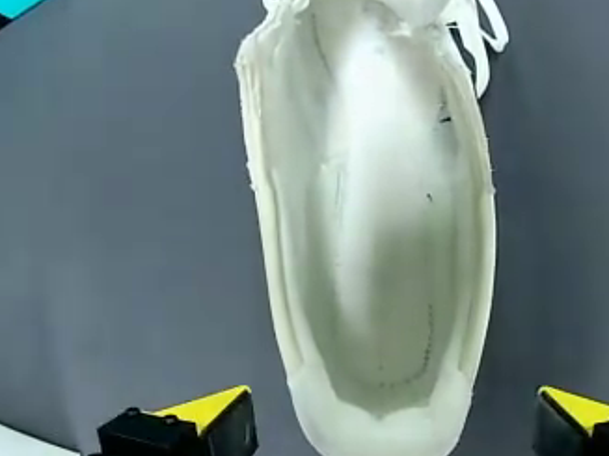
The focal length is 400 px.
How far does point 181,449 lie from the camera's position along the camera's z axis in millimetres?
70

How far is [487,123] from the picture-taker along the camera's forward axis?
0.626 feet

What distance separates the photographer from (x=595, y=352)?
0.167m

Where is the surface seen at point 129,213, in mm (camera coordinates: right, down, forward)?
(-113, -10, 234)

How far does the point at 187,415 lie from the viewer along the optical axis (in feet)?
0.287

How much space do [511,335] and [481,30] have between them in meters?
0.176

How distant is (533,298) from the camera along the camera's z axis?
7.02 inches

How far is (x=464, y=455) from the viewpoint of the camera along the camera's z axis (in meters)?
0.179

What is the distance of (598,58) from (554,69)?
3.8 centimetres

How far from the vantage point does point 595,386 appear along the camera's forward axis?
0.165 m

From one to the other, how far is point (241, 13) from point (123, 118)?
10.3 cm

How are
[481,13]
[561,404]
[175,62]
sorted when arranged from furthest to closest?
[175,62], [481,13], [561,404]

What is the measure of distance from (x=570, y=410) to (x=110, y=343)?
10.00 inches

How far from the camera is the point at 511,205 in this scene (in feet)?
0.607

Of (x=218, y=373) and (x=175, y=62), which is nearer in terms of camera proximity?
(x=218, y=373)

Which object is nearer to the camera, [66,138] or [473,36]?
[473,36]

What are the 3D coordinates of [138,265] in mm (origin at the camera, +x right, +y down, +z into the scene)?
(-105, 21, 230)
